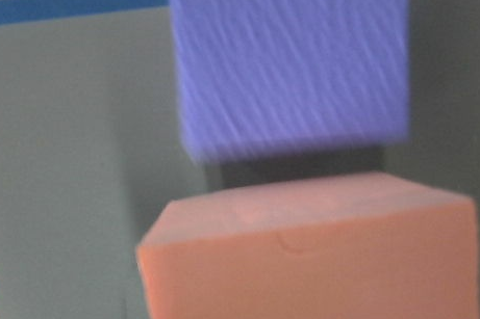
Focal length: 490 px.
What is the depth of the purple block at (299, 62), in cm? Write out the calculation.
Physical size ≈ 6.2 cm
Edge pixels: (177, 62), (407, 62)
Size in pixels = 407 - 177 = 230 px
Depth = focal length * physical size / size in pixels = 490 * 6.2 / 230 = 13.2 cm
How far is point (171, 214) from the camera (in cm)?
12.5
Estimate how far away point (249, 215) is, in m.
0.105
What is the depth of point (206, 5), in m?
0.130
